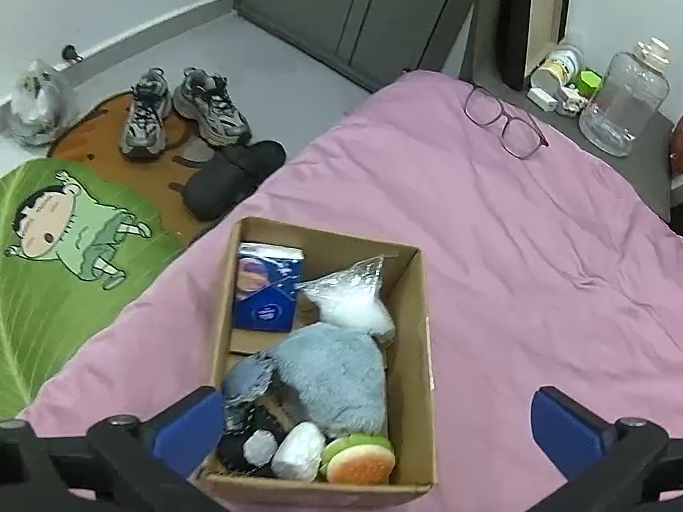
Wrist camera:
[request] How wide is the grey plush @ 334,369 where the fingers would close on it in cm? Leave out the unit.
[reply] 9.5
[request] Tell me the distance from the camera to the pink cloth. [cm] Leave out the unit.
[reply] 56.2
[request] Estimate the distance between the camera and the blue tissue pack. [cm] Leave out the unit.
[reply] 38.8
